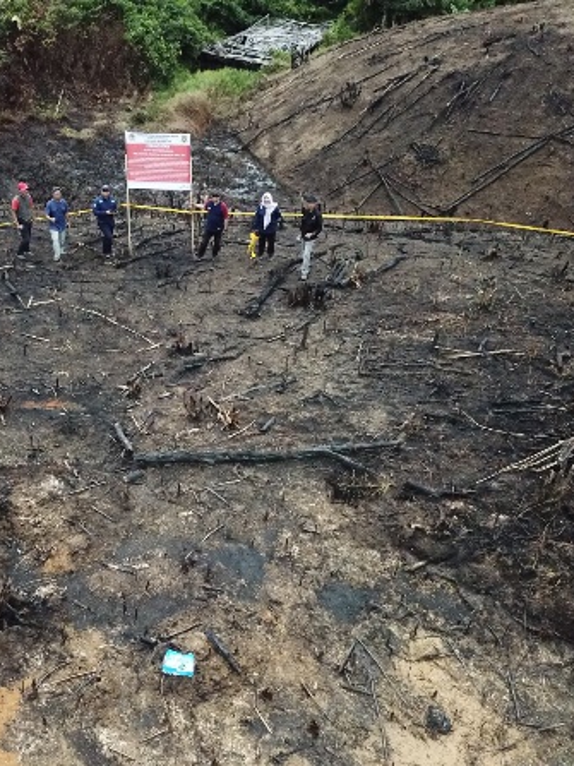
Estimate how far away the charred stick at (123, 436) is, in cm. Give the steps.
Edges: (113, 423), (133, 455)
Physical size ≈ 45.5 cm
Apparent size = √((133 - 113)² + (455 - 423)²) = 38 px
Focal length ≈ 760 px
Distance = focal length · physical size / apparent size = 760 · 45.5 / 38 = 910.0 cm
